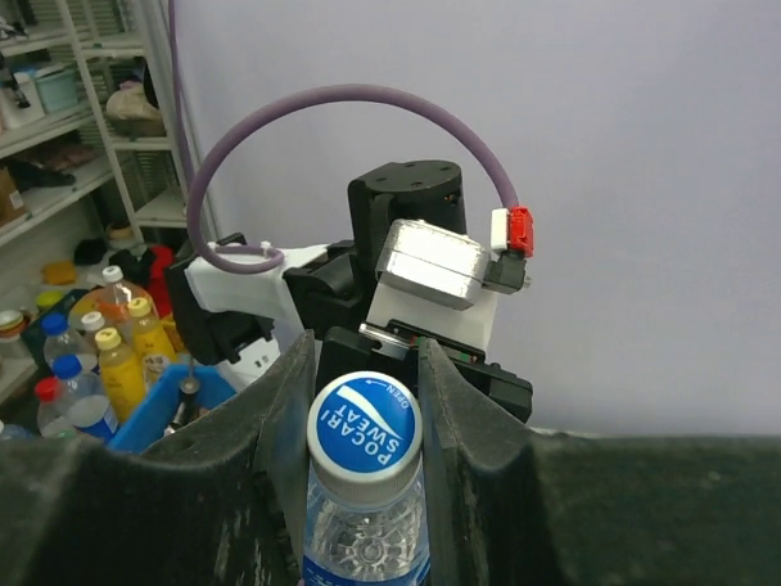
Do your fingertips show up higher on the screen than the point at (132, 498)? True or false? True.
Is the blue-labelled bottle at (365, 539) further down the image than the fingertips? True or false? True.
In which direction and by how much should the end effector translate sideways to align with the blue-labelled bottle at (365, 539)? 2 millimeters left.
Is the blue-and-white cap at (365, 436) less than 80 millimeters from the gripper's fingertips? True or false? True.
